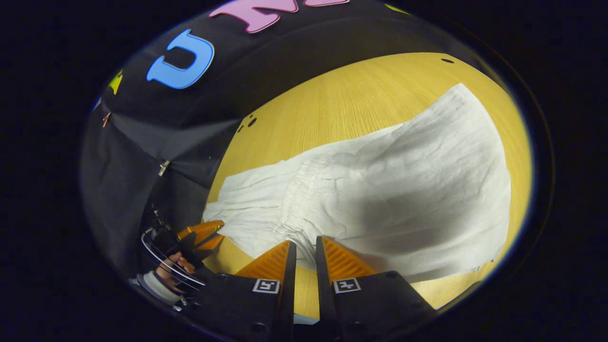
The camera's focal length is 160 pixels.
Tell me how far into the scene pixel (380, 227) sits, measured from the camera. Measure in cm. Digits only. 14.1
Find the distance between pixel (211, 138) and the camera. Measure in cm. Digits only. 67.7
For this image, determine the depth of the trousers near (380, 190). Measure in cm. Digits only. 16.1
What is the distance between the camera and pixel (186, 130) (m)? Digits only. 0.565
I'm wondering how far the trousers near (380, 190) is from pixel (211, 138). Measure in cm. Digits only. 81.0
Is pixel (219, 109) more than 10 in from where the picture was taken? yep
